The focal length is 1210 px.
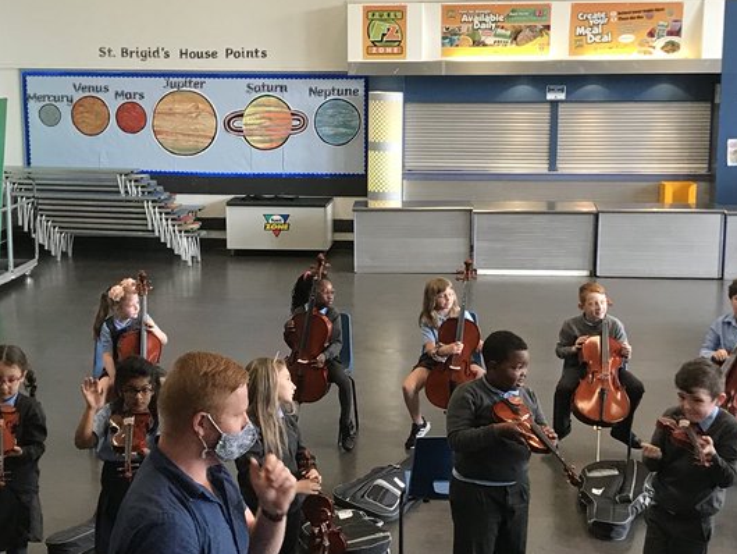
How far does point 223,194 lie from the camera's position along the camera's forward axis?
51.5 ft

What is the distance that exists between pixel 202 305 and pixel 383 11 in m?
4.32

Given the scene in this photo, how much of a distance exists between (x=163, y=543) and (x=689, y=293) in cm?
1089

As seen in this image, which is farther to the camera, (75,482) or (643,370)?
(643,370)

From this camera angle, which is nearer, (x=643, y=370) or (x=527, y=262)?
(x=643, y=370)

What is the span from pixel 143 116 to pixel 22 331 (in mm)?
5175

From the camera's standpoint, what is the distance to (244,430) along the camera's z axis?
286cm

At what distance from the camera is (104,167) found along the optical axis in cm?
1570

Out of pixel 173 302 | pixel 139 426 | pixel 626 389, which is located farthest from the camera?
pixel 173 302

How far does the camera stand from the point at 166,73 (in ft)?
50.4

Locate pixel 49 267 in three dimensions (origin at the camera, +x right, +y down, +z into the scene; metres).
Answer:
(-3.86, -0.11, 14.53)

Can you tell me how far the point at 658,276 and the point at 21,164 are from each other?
27.0 ft

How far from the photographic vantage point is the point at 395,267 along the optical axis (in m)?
14.1

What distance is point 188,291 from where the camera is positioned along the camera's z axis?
12908mm

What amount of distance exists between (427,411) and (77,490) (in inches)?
103

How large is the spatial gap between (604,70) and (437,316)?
7.94 metres

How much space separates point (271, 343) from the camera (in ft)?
34.2

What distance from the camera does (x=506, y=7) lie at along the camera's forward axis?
14172mm

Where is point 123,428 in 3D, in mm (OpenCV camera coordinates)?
(-1020, 627, 4985)

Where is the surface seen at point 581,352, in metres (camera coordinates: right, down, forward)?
(1.23, 0.44, 7.01)

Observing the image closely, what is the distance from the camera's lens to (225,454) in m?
2.80

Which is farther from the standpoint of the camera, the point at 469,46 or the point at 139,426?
the point at 469,46

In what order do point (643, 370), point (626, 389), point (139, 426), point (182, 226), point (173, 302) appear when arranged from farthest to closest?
1. point (182, 226)
2. point (173, 302)
3. point (643, 370)
4. point (626, 389)
5. point (139, 426)
